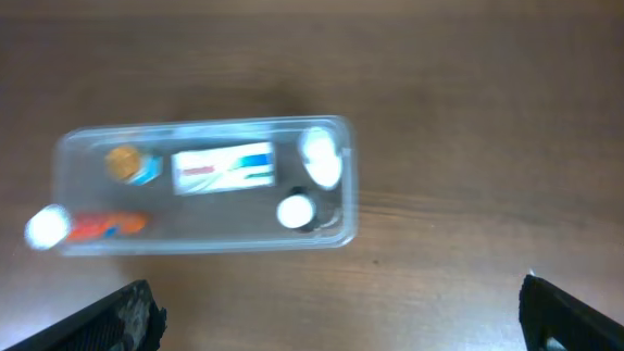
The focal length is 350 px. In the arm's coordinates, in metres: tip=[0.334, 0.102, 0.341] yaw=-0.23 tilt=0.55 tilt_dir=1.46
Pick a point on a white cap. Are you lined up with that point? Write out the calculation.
White cap: at (48, 227)
Where the gripper would land: (346, 232)
Offset right in the image ≈ -0.284 m
Offset up in the image ≈ 0.008 m
Image right, in the arm's axes = (cos(yaw), sin(yaw)) = (cos(-0.23), sin(-0.23)) = (0.974, -0.228)
Image up, in the arm's axes = (-sin(yaw), cos(yaw)) = (0.228, 0.974)
Move = offset right * image right + offset up * image up = -0.284 * (0.974, -0.228) + 0.008 * (0.228, 0.974) = (-0.275, 0.073) m
New position = tip + move = (0.334, 0.102) + (-0.275, 0.073) = (0.059, 0.175) m
Length of the move = sqrt((-0.275)^2 + 0.073^2) = 0.285 m
Lined up (within 0.02 m)? 0.285 >= 0.02, so no
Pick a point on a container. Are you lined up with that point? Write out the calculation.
Container: at (216, 220)
Where the gripper would land: (346, 232)
Offset right in the image ≈ -0.170 m
Offset up in the image ≈ 0.014 m
Image right, in the arm's axes = (cos(yaw), sin(yaw)) = (cos(-0.23), sin(-0.23)) = (0.974, -0.228)
Image up, in the arm's axes = (-sin(yaw), cos(yaw)) = (0.228, 0.974)
Move = offset right * image right + offset up * image up = -0.170 * (0.974, -0.228) + 0.014 * (0.228, 0.974) = (-0.162, 0.052) m
New position = tip + move = (0.334, 0.102) + (-0.162, 0.052) = (0.172, 0.154) m
Length of the move = sqrt((-0.162)^2 + 0.052^2) = 0.170 m
Lined up (within 0.02 m)? 0.170 >= 0.02, so no
